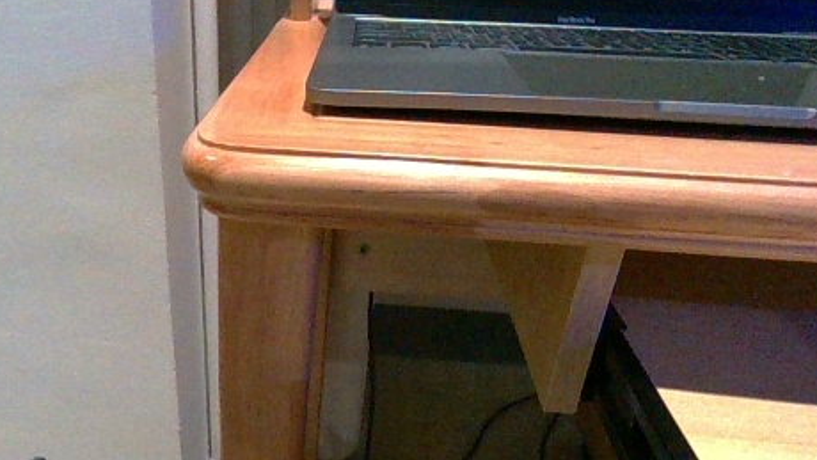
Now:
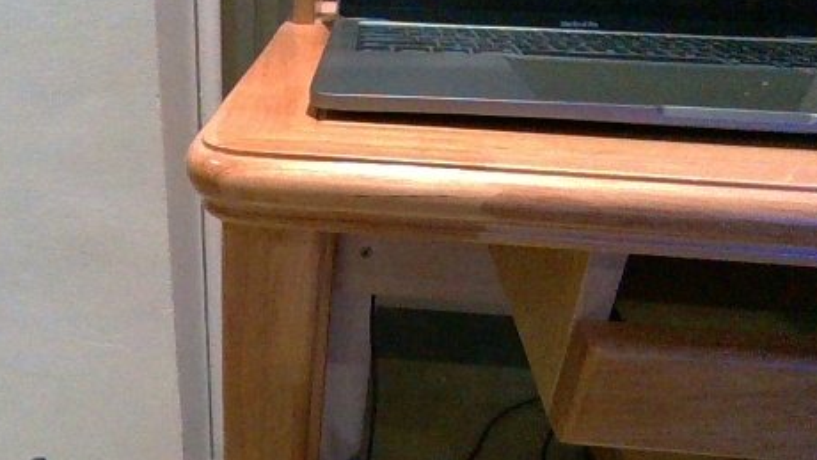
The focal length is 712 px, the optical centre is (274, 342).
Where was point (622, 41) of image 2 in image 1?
[619, 37]
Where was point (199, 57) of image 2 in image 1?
[196, 54]
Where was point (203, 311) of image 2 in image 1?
[200, 309]
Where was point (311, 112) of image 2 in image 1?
[307, 108]
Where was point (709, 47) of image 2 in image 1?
[706, 42]
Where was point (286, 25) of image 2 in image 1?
[283, 22]
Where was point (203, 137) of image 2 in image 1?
[198, 133]
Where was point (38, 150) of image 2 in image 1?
[34, 147]
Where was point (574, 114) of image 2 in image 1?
[571, 110]
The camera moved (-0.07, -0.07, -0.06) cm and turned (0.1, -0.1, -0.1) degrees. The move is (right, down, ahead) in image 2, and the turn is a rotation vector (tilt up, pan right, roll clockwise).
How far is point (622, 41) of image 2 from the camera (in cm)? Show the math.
Same point in image 1: (619, 37)
Lens distortion: small
Corrected for the turn = (619, 37) rotated by (-0.1, 0.1, 0.1) degrees = (621, 39)
Parallax in y = 39 - 41 = -2 px, too small to triangulate
Depth ≈ 41.6 cm
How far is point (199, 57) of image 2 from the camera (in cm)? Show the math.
Same point in image 1: (196, 54)
Lens distortion: small
Corrected for the turn = (196, 54) rotated by (-0.1, 0.1, 0.1) degrees = (198, 55)
Parallax in y = 55 - 57 = -2 px, too small to triangulate
Depth ≈ 62.7 cm
